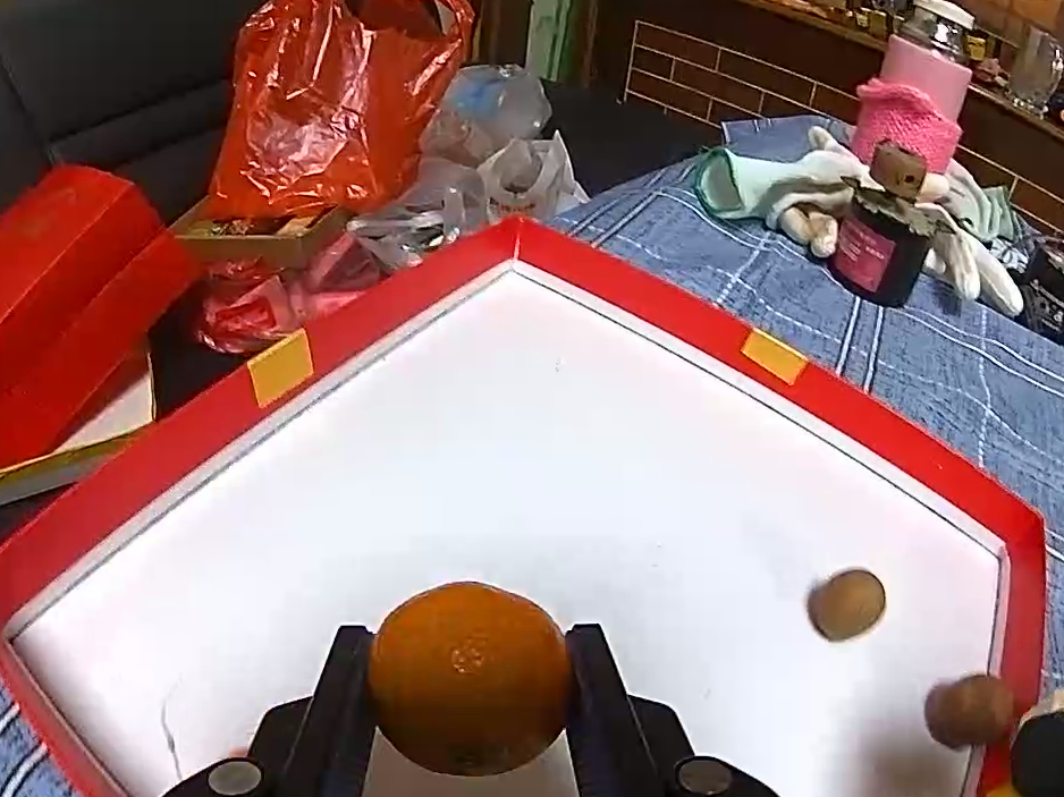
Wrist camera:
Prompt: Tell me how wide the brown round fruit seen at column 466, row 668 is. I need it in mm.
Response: Roughly 32 mm.

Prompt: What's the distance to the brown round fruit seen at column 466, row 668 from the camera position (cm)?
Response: Roughly 10.0 cm.

